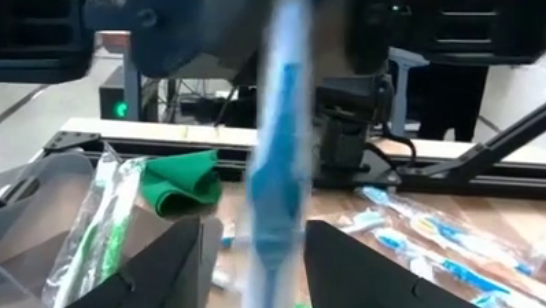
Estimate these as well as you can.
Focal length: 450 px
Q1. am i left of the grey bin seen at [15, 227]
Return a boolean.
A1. false

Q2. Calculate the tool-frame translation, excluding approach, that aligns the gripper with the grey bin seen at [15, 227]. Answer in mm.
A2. left: 189 mm; down: 129 mm

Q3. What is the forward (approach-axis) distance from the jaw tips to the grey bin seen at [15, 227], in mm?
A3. 257 mm

